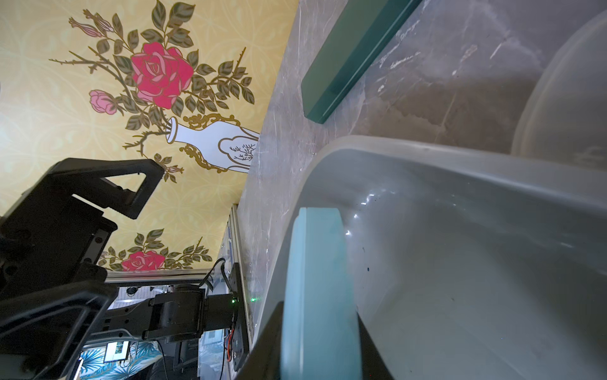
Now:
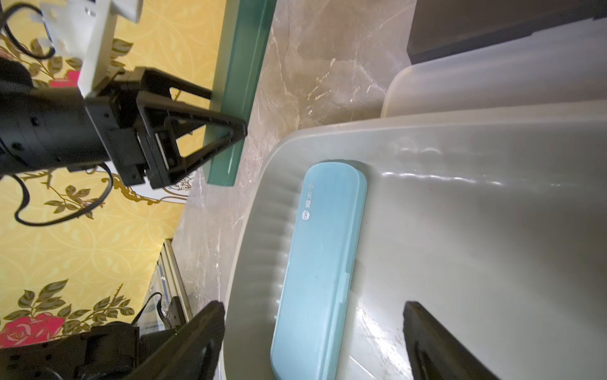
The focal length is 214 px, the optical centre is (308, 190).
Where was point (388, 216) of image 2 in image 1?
[497, 306]
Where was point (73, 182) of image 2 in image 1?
[159, 150]
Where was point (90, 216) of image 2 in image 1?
[174, 180]
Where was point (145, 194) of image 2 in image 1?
[214, 163]
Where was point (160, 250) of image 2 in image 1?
[229, 213]
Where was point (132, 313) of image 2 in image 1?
[210, 259]
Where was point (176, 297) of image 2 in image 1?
[237, 264]
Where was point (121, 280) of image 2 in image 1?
[201, 233]
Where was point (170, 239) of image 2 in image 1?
[236, 205]
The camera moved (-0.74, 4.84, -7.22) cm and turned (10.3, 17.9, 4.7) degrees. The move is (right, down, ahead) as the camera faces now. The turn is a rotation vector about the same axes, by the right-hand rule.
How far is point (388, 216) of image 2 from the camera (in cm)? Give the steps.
Match in image 1: (497, 306)
Lens distortion: small, but non-square pixels can throw off triangulation
Estimated depth: about 19.7 cm
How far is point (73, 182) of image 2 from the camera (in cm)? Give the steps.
Match in image 1: (159, 150)
Lens distortion: small
With the camera's turn undone = (159, 150) rotated by (-10.3, -17.9, -4.7) degrees = (28, 202)
Parallax in x = 28 - 73 = -45 px
Pixels from centre = 28 - 308 = -280 px
Depth = (focal length * move right - pixels from centre * move ahead) / parallax = (214 * (-0.74) - (-280) * (-7.22)) / (-45) = (-158.36 - 2021.6) / (-45) = -2179.96 / (-45) = 48.4 cm
